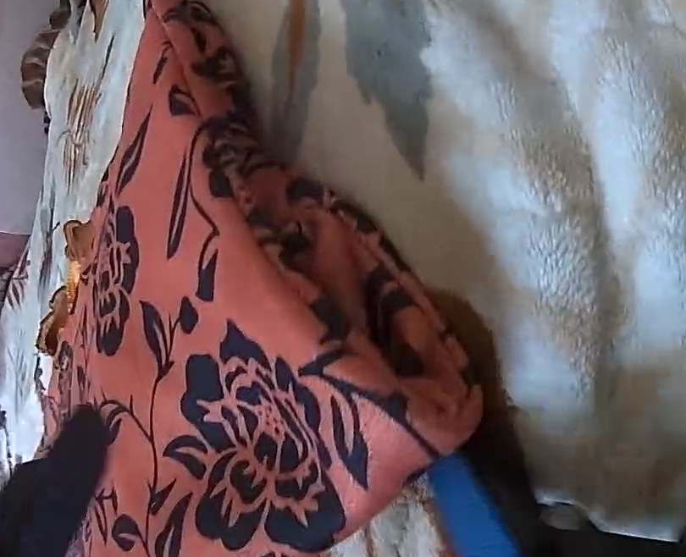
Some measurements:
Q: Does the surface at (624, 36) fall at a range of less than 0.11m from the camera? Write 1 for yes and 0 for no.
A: 1
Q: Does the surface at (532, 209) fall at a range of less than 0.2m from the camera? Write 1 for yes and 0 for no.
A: 1
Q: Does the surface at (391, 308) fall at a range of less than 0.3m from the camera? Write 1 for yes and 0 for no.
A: 1
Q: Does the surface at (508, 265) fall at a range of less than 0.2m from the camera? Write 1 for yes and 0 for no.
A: 1
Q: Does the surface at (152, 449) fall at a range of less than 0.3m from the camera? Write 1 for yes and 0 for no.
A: 1
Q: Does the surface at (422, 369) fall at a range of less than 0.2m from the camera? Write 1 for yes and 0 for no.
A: 1
